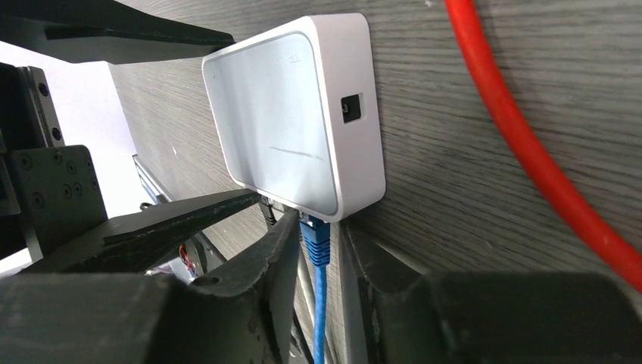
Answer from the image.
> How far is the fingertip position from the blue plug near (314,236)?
0.8 centimetres
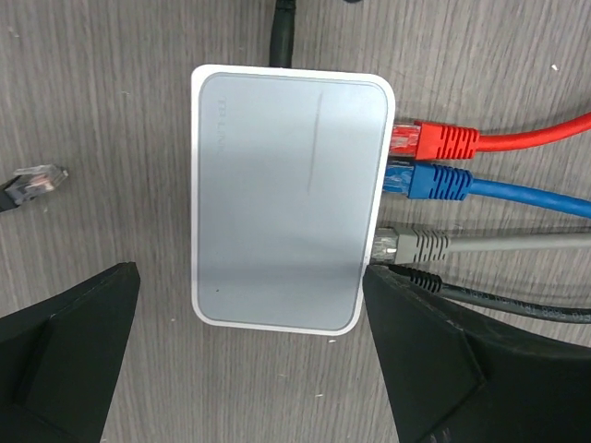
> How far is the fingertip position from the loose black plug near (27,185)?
9.4 centimetres
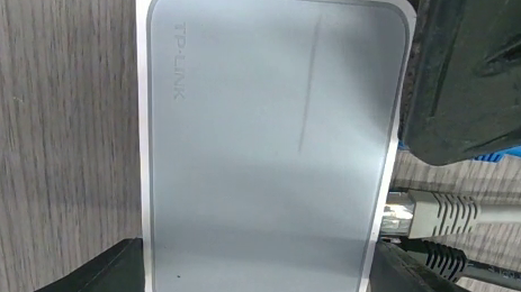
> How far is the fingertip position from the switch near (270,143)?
3.6 centimetres
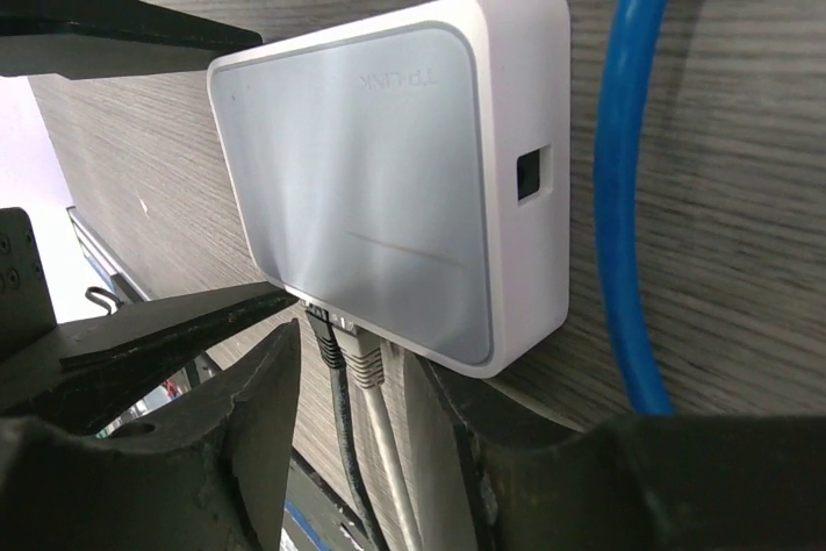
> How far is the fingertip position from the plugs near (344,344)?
1.3 centimetres
